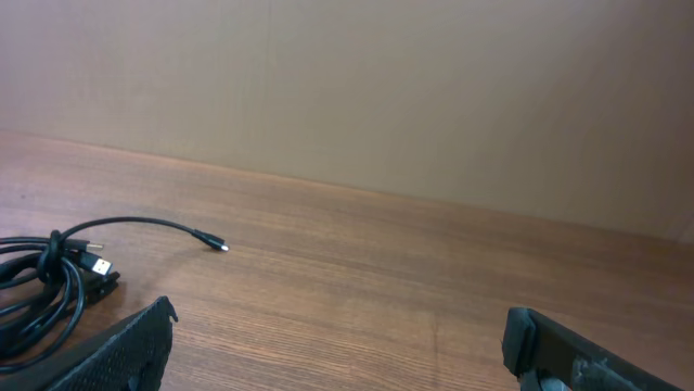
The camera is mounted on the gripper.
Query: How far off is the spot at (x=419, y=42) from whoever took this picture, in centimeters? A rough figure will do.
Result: Around 53 cm
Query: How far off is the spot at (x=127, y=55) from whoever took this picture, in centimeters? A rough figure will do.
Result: Around 60 cm
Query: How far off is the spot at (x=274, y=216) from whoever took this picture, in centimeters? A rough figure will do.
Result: Around 51 cm
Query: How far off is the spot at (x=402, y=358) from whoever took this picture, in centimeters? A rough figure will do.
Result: Around 31 cm
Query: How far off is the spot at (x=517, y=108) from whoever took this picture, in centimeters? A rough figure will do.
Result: Around 55 cm
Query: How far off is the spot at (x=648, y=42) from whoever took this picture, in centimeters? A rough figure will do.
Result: Around 49 cm
